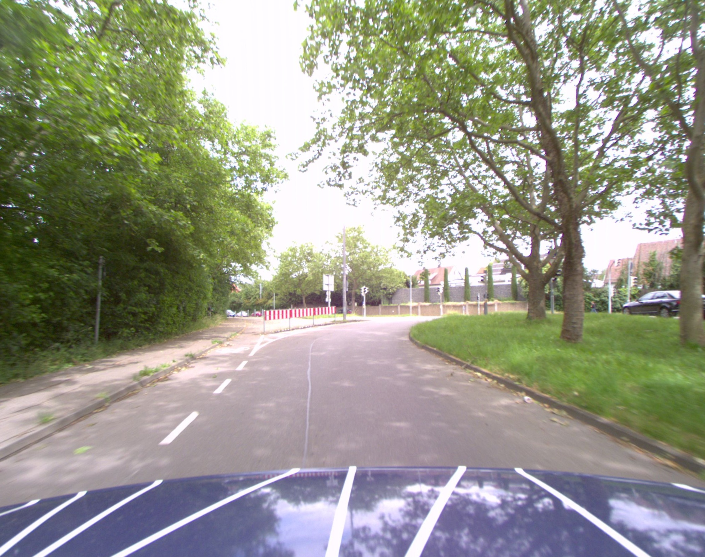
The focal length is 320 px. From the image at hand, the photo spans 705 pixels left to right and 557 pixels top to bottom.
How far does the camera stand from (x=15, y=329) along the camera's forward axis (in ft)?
21.3

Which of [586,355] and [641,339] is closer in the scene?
[586,355]

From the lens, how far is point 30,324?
6567 millimetres

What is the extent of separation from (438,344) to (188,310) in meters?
12.5

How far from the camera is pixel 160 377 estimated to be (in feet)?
22.3

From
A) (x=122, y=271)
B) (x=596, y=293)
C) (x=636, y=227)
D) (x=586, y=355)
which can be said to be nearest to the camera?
(x=586, y=355)

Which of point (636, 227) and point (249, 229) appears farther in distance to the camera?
point (249, 229)

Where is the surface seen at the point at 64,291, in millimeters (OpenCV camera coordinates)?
(-6643, 309, 7493)

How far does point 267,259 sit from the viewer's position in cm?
3488

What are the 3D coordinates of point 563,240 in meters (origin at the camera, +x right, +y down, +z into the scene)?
(5.52, -0.96, 8.53)

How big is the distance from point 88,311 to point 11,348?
3.42m

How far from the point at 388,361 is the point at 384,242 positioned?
40.7 m

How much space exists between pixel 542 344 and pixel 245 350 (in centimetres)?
937

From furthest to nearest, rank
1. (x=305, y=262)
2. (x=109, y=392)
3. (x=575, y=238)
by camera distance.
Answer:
(x=305, y=262)
(x=575, y=238)
(x=109, y=392)

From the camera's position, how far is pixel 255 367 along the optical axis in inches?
320

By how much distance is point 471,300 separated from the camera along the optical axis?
1905 inches

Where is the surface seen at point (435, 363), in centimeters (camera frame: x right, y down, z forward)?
(207, 211, 785)

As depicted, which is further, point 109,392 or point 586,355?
point 586,355

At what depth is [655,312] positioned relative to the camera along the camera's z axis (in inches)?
625

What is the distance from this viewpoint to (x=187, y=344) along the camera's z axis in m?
12.4

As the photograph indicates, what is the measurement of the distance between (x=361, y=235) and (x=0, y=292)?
139ft

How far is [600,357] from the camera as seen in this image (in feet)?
22.9

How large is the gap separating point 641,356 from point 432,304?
4574cm
